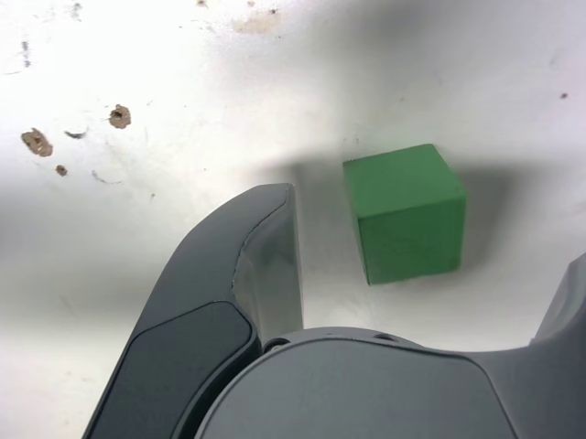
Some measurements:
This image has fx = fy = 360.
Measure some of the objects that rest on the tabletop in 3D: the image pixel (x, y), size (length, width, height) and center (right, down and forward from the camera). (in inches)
1. green cube: [408, 206]; [1.6, 1.6, 1.5]; [1.8, -0.2, 6.0] in

